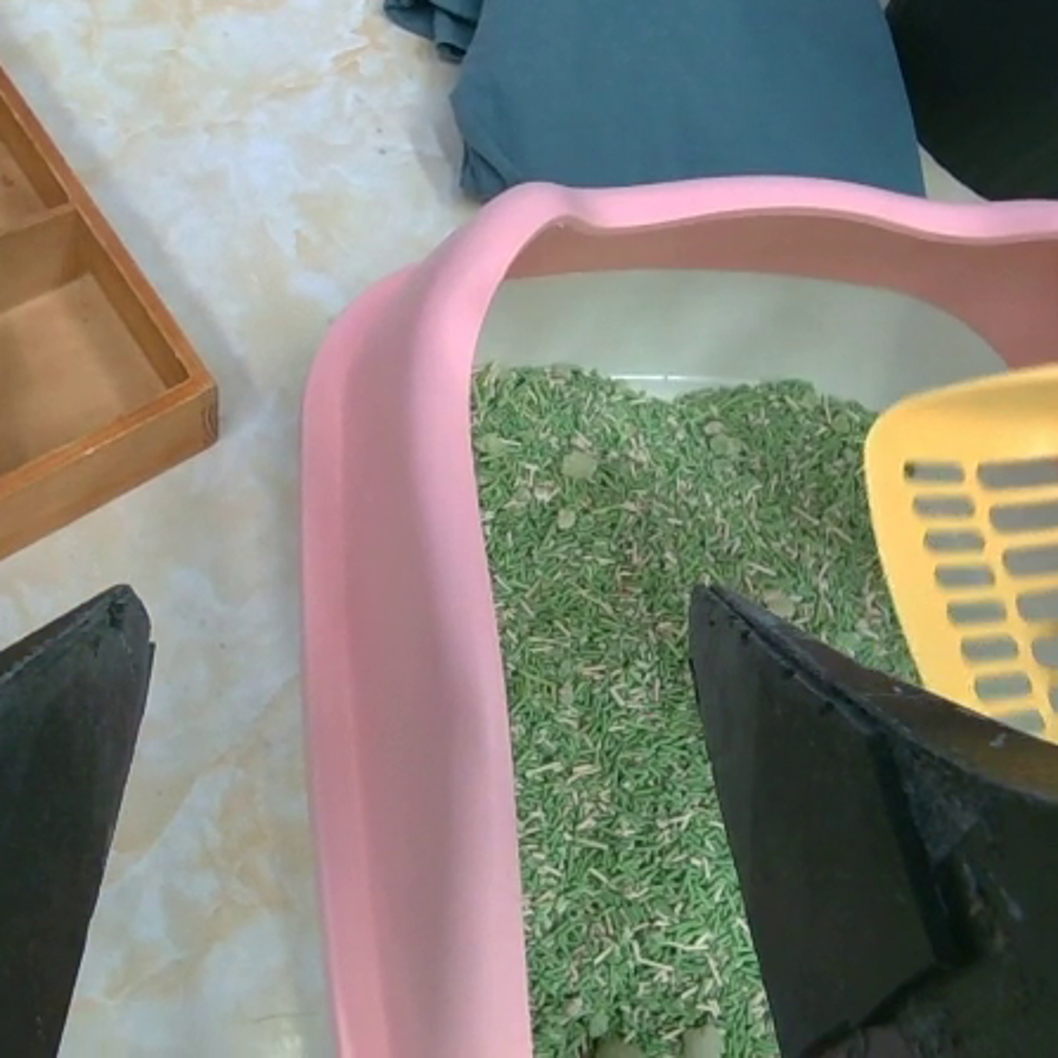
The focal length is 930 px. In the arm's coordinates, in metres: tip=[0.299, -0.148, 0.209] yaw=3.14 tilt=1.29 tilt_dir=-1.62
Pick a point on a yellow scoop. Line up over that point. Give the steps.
Yellow scoop: at (1009, 484)
Going straight down, the gripper lands at: (361, 714)
Error right in the picture ≈ 0.147 m
Error up in the picture ≈ 0.047 m
Picture right, in the arm's axes = (cos(yaw), sin(yaw)) = (cos(3.14), sin(3.14)) = (-1.000, 0.002)
Picture up, in the arm's axes = (-sin(yaw), cos(yaw)) = (-0.002, -1.000)
Move = error right × picture right + error up × picture up = 0.147 × (-1.000, 0.002) + 0.047 × (-0.002, -1.000) = (-0.147, -0.047) m
New position = tip + move = (0.299, -0.148) + (-0.147, -0.047) = (0.152, -0.195) m
Distance to move = √((-0.147)² + (-0.047)²) = 0.154 m
Lined up before the move (within 0.02 m)? 0.154 ≥ 0.02, so no
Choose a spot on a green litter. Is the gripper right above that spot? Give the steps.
Green litter: at (626, 495)
Going straight down, the gripper lands at: (361, 714)
Error right in the picture ≈ 0.106 m
Error up in the picture ≈ 0.098 m
Picture right, in the arm's axes = (cos(yaw), sin(yaw)) = (cos(3.14), sin(3.14)) = (-1.000, 0.002)
Picture up, in the arm's axes = (-sin(yaw), cos(yaw)) = (-0.002, -1.000)
Move = error right × picture right + error up × picture up = 0.106 × (-1.000, 0.002) + 0.098 × (-0.002, -1.000) = (-0.106, -0.098) m
New position = tip + move = (0.299, -0.148) + (-0.106, -0.098) = (0.193, -0.246) m
Distance to move = √((-0.106)² + (-0.098)²) = 0.144 m
Lined up (within 0.02 m)? 0.144 ≥ 0.02, so no
